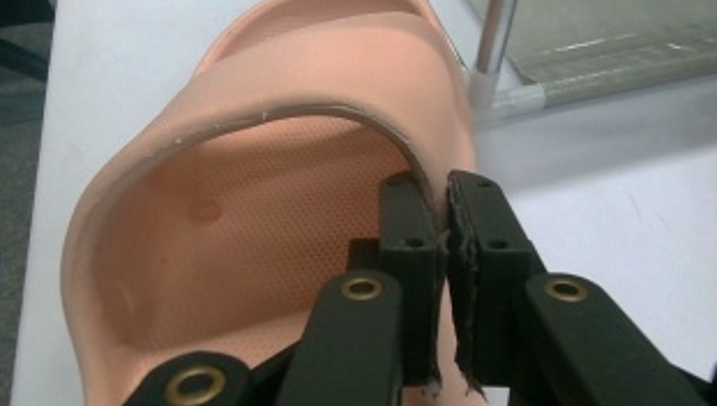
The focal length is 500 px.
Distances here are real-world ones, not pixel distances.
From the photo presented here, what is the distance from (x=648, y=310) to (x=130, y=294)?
157 millimetres

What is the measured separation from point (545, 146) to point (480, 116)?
0.096ft

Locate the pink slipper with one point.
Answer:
(259, 167)

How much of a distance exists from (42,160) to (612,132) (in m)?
0.23

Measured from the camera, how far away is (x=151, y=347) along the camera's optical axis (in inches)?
5.34

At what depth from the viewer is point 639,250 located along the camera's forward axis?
0.563 ft

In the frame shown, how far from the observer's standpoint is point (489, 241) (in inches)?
3.23

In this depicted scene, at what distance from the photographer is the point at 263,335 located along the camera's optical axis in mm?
151

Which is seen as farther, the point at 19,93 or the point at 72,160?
the point at 19,93

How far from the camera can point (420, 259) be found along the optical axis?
0.08m

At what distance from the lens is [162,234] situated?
137 millimetres

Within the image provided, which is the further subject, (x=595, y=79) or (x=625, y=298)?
(x=595, y=79)

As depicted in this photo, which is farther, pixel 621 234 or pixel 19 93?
pixel 19 93

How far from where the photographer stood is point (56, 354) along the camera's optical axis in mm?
162

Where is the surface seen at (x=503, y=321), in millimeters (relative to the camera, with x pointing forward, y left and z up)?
(80, -24, -20)

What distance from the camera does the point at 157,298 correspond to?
0.14 m

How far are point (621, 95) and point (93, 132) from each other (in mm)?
228

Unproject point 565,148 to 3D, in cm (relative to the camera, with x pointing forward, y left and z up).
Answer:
(20.1, -8.6, 2.2)
